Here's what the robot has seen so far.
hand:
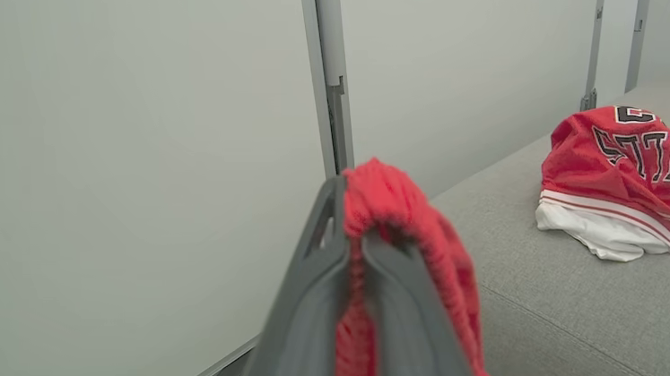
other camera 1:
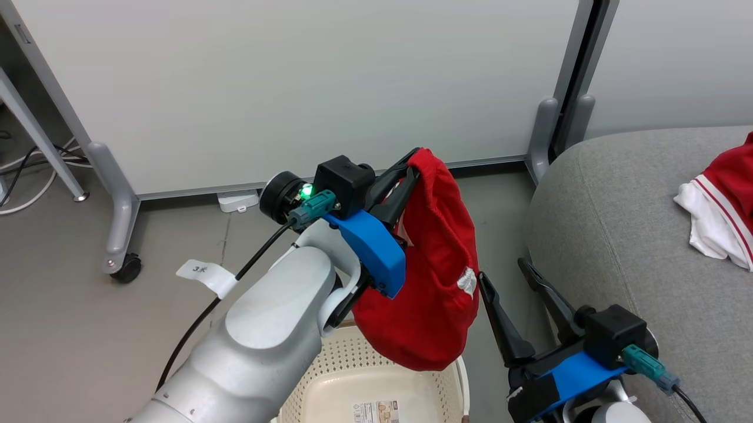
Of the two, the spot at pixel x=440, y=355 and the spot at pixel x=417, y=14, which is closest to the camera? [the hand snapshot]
the spot at pixel x=440, y=355
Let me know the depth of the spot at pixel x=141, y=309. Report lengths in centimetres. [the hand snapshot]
67.5 cm
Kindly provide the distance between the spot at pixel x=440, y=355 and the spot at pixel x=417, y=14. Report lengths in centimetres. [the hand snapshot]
87.1 cm
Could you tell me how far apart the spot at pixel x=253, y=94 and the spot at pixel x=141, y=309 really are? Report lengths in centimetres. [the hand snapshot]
36.1 cm
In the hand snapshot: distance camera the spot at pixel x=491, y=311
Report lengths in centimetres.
48.0 cm
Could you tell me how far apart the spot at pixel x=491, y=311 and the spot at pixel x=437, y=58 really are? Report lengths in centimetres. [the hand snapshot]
60.6 cm
